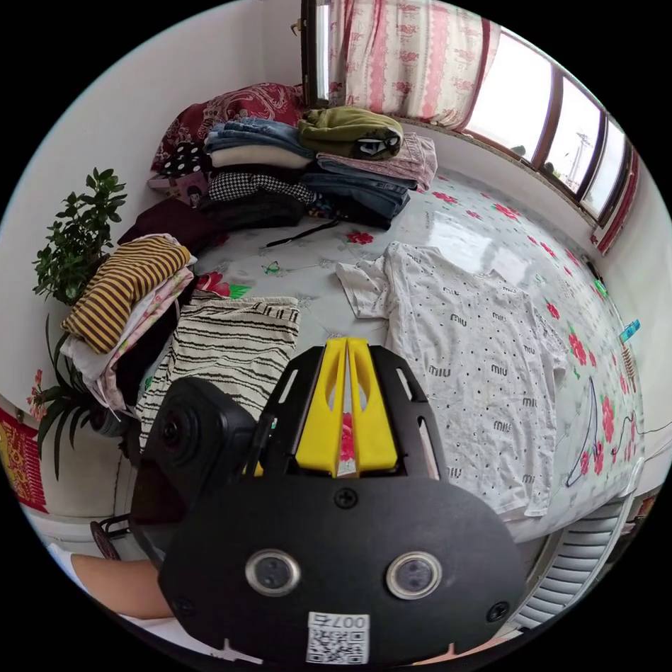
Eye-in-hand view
### Pixel [328, 238] is how far from the camera? Tell me briefly.
Approximately 56.2 cm.

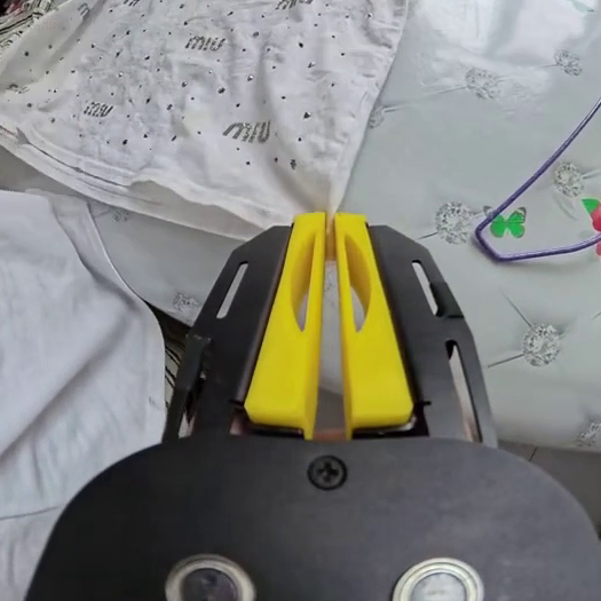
### Pixel [112, 240] is how far from the camera? Tell me briefly.
Approximately 27.8 cm.

